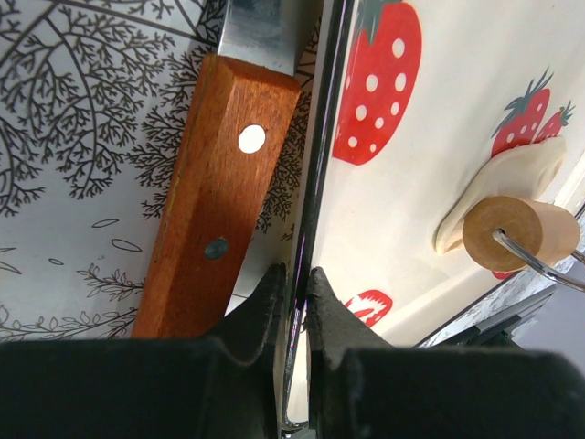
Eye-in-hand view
the dough-pixel (417,124) closer to camera - pixel (417,124)
pixel (450,209) to pixel (194,195) dist - 0.161 m
the wooden handle at pixel (212,201) z distance from camera - 0.094 m
pixel (468,60) distance to camera - 0.143 m
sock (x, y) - not in this picture
